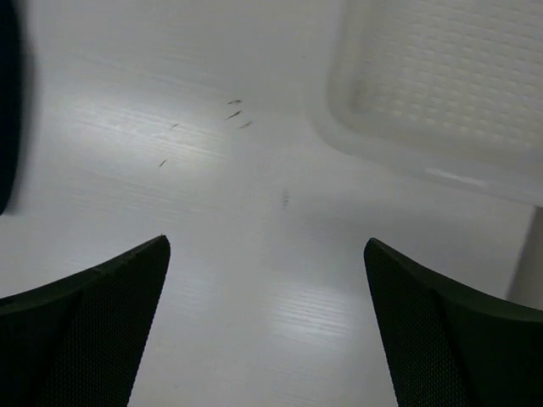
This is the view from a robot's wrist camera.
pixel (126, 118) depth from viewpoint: 30 centimetres
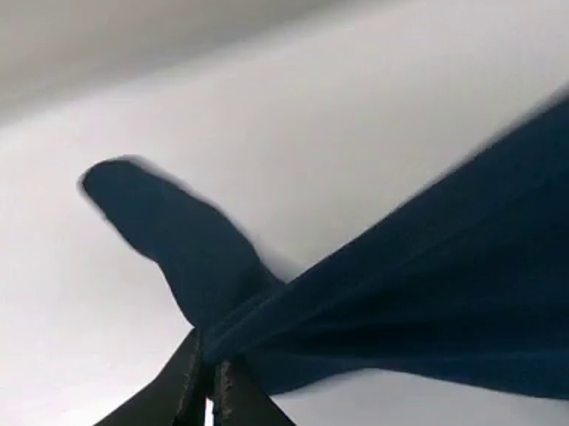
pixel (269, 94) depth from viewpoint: 46 centimetres
